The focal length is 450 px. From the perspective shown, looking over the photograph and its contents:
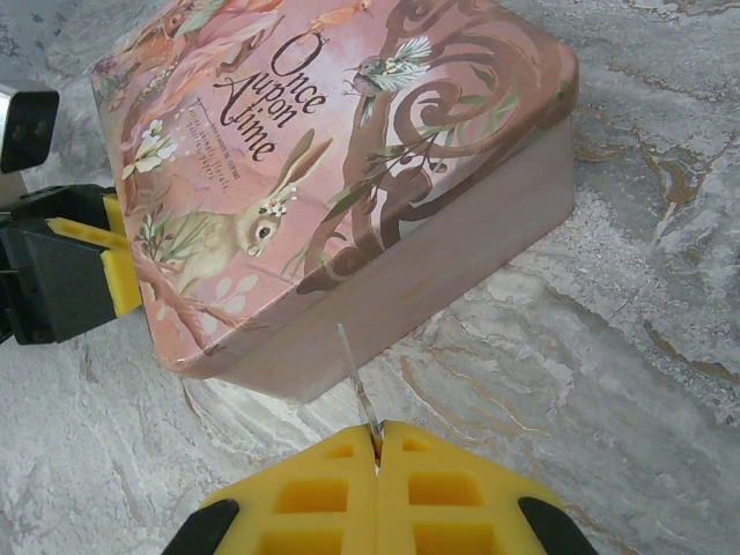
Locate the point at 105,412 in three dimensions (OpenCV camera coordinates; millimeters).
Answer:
(-165, 84, 278)

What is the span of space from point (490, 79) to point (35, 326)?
0.242 metres

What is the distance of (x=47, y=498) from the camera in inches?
10.56

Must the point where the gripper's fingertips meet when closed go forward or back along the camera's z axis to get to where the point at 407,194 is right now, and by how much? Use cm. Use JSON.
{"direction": "forward", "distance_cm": 5.5}

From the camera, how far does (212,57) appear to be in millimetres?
234

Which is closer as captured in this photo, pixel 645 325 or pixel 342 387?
pixel 645 325

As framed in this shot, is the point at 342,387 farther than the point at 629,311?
Yes

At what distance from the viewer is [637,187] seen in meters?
0.205

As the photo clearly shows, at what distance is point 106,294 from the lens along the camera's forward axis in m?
0.218

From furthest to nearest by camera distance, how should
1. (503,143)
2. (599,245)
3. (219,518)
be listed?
(599,245) → (503,143) → (219,518)

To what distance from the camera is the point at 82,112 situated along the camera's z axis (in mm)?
466

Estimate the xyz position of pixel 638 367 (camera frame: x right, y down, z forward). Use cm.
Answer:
(10.5, 3.5, 17.6)

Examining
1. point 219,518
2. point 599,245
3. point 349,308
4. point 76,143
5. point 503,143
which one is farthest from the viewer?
point 76,143

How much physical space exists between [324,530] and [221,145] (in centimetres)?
17.8

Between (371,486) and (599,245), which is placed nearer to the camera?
(371,486)

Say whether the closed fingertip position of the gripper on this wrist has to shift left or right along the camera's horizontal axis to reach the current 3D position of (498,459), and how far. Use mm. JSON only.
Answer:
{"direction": "right", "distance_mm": 50}

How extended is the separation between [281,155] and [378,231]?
0.193 ft

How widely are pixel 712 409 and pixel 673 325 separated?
33mm

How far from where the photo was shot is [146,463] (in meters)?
0.250

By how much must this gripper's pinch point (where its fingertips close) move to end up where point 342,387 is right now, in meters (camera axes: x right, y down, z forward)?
(-0.015, 0.019, 0.129)

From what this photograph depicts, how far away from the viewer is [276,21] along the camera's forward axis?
0.735 ft

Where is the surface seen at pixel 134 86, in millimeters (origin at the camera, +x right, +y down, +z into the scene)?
(-135, -110, 255)

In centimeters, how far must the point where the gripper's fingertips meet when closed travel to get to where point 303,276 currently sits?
7.2

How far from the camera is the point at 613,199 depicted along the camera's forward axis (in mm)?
207

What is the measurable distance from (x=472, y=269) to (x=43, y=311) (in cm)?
20.9

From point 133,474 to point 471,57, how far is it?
26.9 cm

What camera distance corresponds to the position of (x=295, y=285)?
151mm
